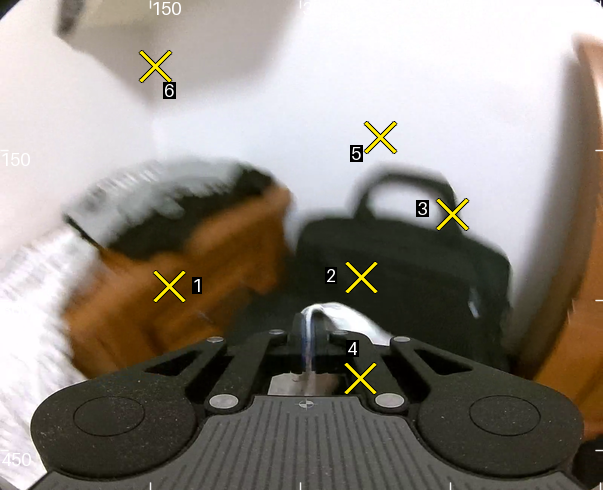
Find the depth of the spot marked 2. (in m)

About 0.356 meters from the camera.

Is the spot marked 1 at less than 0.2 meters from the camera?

No.

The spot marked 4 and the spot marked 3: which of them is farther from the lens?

Probably the spot marked 3.

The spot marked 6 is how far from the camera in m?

Maybe 0.521 meters.

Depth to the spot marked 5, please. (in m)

Somewhere near 0.378 meters.

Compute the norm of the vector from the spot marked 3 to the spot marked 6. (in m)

That's roughly 0.730 meters.

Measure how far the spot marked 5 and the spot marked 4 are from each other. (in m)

They're about 0.379 meters apart.

